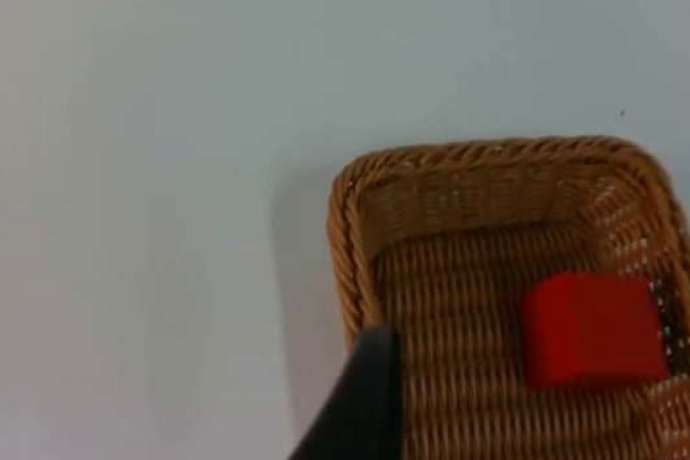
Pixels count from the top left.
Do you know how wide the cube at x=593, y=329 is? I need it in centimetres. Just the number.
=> 7
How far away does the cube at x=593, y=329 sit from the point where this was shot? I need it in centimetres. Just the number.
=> 40
